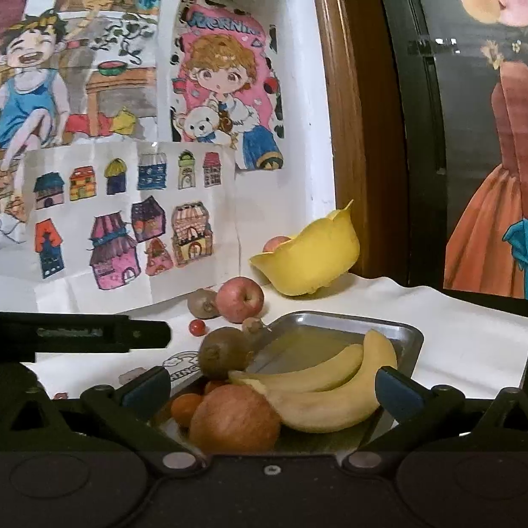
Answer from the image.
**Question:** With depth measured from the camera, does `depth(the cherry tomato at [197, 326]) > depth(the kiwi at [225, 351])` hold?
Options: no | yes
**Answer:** yes

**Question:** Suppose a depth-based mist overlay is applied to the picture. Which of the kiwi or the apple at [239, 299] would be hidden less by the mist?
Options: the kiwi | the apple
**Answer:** the kiwi

